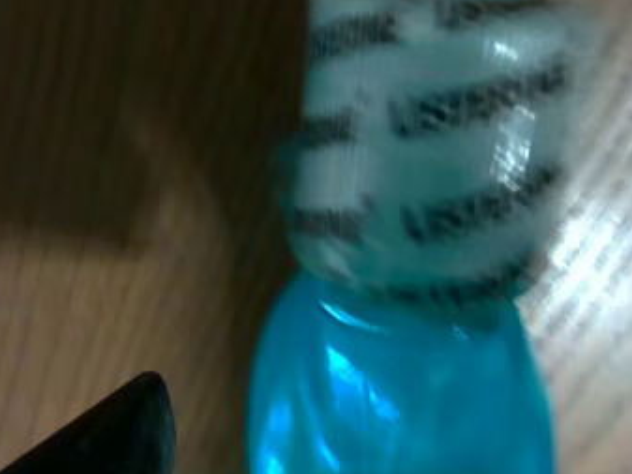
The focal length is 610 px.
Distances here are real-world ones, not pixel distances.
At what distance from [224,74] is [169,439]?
2.40 inches

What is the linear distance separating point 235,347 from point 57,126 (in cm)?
5.5

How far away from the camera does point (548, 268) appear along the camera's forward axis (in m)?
0.119

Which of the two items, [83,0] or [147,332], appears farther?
[147,332]

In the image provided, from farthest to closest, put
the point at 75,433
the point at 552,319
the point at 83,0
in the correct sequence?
1. the point at 552,319
2. the point at 83,0
3. the point at 75,433

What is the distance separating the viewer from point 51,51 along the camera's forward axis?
107 millimetres

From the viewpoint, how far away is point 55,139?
11.5 cm

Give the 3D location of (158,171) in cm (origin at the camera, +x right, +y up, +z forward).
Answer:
(-2.8, 1.2, 11.6)

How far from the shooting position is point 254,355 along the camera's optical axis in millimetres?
133

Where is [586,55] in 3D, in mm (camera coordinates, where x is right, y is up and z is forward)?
(47, 31, 99)

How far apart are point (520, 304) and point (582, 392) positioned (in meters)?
0.028

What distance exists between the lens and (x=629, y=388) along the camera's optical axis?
0.130 metres

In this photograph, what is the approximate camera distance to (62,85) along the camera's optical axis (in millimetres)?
110

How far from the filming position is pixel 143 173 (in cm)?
11.6

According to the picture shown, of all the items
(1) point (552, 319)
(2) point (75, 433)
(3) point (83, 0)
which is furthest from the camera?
(1) point (552, 319)

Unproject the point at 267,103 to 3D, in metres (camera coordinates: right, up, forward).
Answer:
(-0.008, 0.024, 0.108)

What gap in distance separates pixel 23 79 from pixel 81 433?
63mm

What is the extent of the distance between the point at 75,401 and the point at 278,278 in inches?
2.18

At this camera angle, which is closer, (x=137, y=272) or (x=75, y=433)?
(x=75, y=433)

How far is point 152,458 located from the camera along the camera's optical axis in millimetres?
95

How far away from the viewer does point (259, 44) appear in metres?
0.104

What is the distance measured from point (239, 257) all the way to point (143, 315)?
2.5cm
